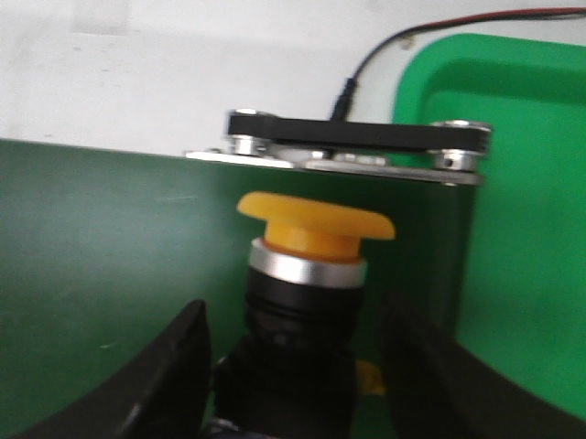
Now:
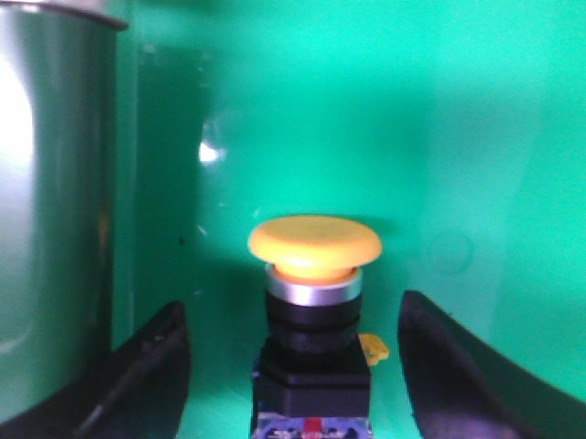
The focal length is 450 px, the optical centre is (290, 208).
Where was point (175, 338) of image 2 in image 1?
on the gripper
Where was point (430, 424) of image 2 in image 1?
on the gripper
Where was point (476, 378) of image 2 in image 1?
on the gripper
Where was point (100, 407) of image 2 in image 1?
on the gripper
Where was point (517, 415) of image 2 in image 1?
on the gripper
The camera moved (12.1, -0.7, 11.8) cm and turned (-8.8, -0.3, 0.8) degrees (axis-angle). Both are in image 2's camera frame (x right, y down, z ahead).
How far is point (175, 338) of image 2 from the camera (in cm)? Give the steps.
In image 1: it moves with the camera, so can't triangulate
Estimated depth ≈ 9.9 cm
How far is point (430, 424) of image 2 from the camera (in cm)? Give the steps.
In image 1: it moves with the camera, so can't triangulate
Estimated depth ≈ 9.6 cm
